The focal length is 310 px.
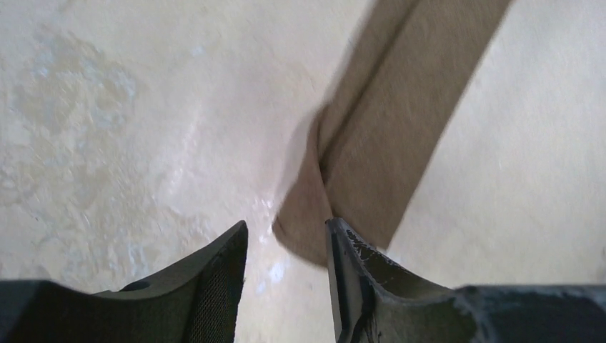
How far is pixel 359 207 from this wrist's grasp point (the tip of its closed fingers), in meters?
0.093

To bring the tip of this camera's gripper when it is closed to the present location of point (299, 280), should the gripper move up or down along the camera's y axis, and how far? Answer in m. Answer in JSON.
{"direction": "down", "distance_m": 0.061}

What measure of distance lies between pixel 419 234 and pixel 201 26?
0.726 feet

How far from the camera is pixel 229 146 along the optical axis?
0.228m

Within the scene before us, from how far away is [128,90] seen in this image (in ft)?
0.723

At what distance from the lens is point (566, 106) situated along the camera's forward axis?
220 mm

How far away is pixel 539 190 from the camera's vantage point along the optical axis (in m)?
0.232

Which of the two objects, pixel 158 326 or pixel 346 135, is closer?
pixel 158 326

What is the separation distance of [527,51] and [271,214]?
0.218m

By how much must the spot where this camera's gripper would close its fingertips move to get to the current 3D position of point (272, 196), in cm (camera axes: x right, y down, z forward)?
(-1.9, -0.8, 8.7)

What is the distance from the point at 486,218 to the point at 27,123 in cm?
35.4

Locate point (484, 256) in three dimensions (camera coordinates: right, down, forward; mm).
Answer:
(141, 65, 243)

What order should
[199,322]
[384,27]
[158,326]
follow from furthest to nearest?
[384,27]
[199,322]
[158,326]

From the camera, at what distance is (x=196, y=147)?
8.98 inches

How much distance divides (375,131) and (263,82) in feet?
0.286

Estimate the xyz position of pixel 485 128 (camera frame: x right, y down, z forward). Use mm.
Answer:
(130, -33, 224)

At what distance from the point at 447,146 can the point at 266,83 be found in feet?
0.459

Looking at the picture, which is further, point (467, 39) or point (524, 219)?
point (524, 219)

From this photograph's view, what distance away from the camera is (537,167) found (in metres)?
0.229

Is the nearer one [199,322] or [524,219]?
[199,322]

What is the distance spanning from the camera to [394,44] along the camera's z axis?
211 mm

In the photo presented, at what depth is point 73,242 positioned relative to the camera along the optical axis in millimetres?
243

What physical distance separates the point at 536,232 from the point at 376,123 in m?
0.155

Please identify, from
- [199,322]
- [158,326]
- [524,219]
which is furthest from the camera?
[524,219]

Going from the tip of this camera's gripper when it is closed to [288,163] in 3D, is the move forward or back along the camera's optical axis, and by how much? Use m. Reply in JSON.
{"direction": "forward", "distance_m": 0.082}

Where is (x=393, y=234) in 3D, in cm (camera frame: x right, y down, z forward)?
(6.7, 4.7, 24.0)

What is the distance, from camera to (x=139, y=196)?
0.773 ft
